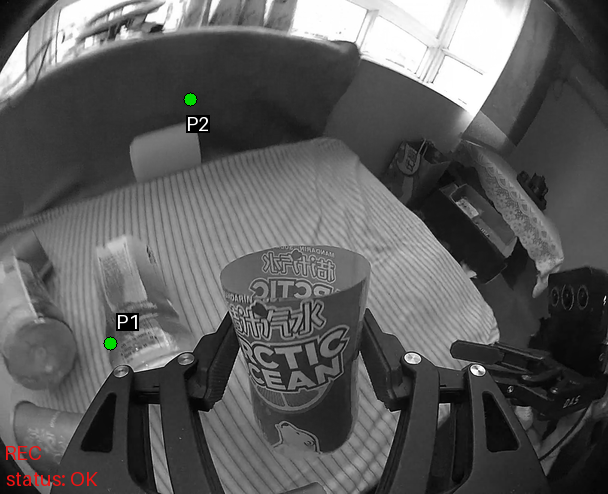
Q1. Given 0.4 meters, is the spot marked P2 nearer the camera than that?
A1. Yep

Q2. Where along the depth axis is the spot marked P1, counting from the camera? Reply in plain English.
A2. Close to 0.104 meters.

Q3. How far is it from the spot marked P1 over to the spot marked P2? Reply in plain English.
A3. It's about 0.316 meters.

